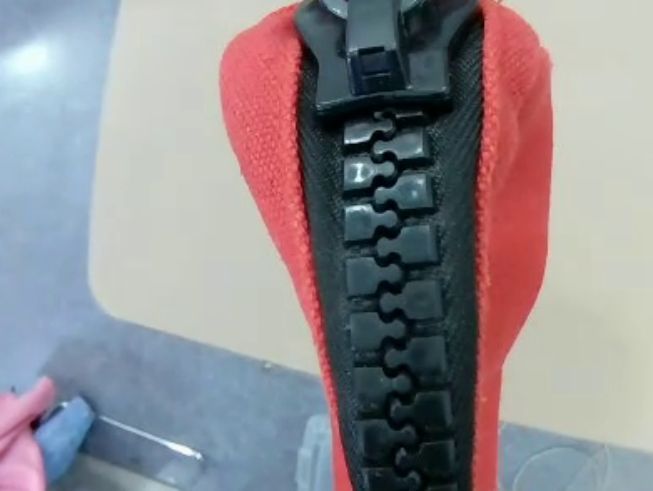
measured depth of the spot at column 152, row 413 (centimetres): 160.8
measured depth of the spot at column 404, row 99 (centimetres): 8.4
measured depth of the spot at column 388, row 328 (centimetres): 8.0
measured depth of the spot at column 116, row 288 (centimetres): 48.9
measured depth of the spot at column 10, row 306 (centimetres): 167.5
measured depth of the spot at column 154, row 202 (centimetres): 46.5
